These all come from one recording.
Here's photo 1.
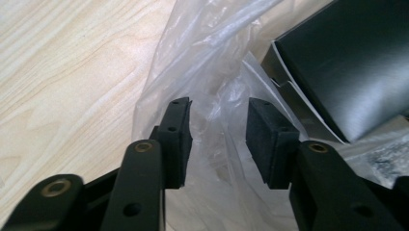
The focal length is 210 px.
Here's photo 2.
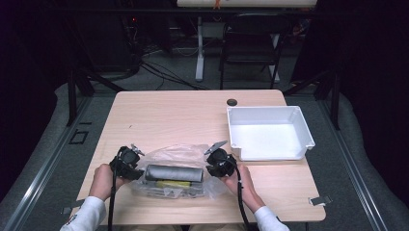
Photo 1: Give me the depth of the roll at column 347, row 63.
I'd estimate 8.5 cm.

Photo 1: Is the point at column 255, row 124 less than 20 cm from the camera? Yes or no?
Yes.

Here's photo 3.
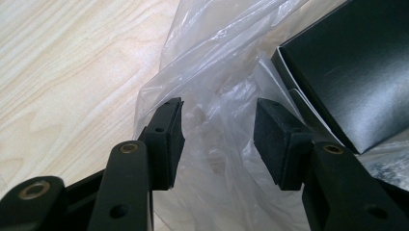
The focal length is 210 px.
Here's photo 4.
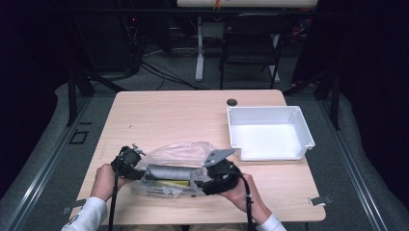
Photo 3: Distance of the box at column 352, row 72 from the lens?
It's about 9.0 cm away.

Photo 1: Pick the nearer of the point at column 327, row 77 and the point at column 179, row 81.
The point at column 327, row 77 is in front.

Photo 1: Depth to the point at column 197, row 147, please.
Close to 13.0 cm.

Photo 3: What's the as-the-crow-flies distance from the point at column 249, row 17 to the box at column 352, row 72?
Somewhere around 6.4 cm.

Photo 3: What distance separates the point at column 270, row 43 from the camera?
Approximately 12.2 cm.

